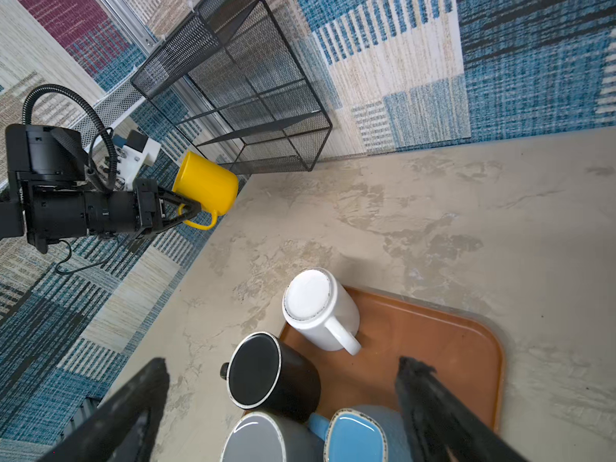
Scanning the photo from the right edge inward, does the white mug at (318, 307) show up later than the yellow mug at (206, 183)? No.
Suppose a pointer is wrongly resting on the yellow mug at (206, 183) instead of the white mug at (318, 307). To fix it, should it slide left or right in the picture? Right.
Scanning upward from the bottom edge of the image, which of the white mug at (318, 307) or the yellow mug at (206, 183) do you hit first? The white mug.
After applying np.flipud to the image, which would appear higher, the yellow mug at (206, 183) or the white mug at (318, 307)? The white mug.
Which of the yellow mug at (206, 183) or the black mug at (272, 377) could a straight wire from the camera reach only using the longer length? The yellow mug.
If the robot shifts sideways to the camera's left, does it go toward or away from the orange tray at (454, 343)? Away from.
